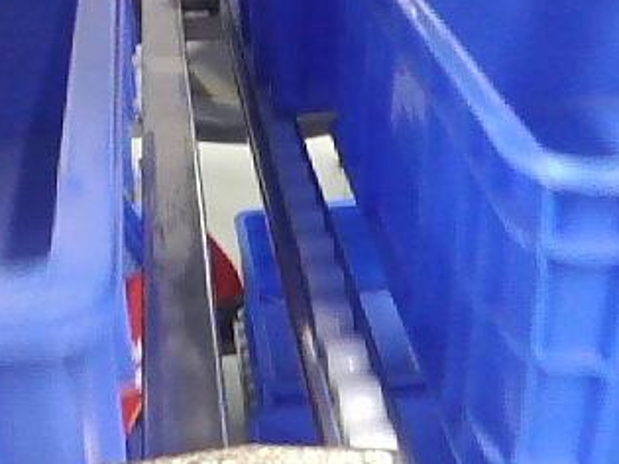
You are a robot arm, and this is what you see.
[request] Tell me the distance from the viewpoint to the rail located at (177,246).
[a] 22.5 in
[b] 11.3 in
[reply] a
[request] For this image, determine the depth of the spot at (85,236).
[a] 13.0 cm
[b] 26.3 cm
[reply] b
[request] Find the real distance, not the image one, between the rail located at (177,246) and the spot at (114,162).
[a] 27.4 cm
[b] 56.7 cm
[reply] a
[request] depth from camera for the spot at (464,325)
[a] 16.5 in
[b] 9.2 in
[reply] a
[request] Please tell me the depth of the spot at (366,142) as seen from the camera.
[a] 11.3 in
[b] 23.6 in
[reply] b
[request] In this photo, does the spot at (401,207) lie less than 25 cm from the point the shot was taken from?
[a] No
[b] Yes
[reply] a
